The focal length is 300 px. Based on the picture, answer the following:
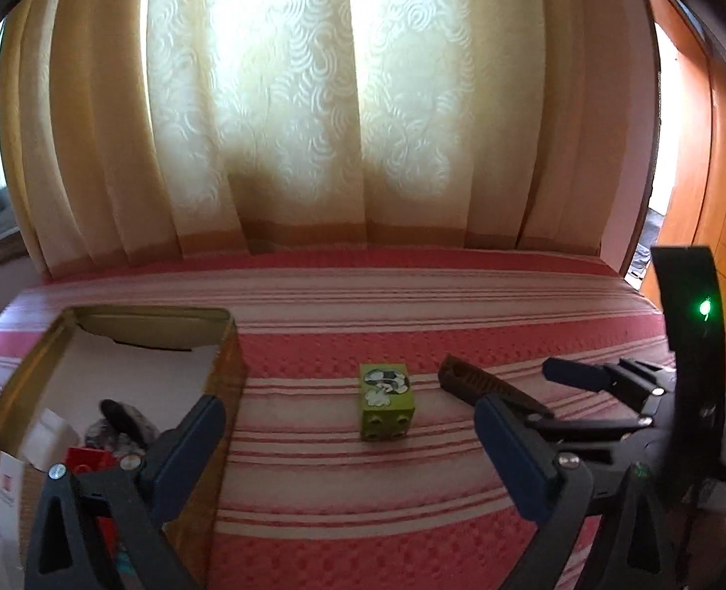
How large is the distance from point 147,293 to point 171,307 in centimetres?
14.9

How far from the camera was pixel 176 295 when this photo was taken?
0.30 metres

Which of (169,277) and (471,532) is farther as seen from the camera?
(169,277)

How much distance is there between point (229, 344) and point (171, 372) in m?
0.07

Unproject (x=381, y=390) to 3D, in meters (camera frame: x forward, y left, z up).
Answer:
(0.175, -0.011, -0.057)

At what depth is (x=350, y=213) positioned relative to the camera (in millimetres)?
375

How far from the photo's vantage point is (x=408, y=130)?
0.33 meters

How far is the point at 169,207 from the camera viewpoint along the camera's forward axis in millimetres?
314

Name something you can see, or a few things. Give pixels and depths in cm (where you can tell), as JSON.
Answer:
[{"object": "cream patterned curtain", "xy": [284, 122], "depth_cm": 29.6}, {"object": "white carton", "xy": [49, 440]}, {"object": "open brown cardboard box", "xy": [227, 369], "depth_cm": 17.1}, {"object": "red plastic block", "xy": [89, 460]}]

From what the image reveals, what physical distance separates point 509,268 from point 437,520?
0.36 m

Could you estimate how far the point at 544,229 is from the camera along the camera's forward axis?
0.44 metres

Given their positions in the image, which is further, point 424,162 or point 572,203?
point 572,203

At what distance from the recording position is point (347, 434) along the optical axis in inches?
7.05

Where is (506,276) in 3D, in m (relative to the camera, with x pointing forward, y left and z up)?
(0.375, -0.194, 0.026)

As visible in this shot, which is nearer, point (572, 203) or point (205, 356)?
point (205, 356)

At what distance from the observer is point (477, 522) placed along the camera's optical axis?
0.13 meters

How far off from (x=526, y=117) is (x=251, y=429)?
0.48 metres

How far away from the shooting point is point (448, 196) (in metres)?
0.38
